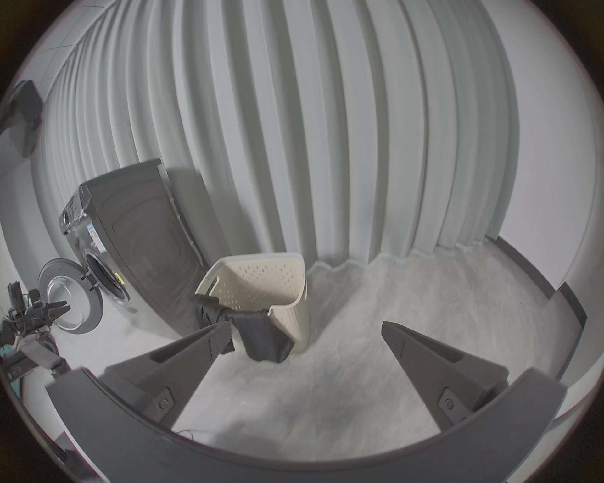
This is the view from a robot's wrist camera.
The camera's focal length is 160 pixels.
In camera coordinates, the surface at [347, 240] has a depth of 96 cm.
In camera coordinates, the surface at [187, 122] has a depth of 56 cm.
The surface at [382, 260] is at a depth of 102 cm.
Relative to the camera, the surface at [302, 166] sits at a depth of 74 cm.
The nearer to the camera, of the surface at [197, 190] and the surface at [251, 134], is the surface at [251, 134].
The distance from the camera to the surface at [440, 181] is 71 cm.
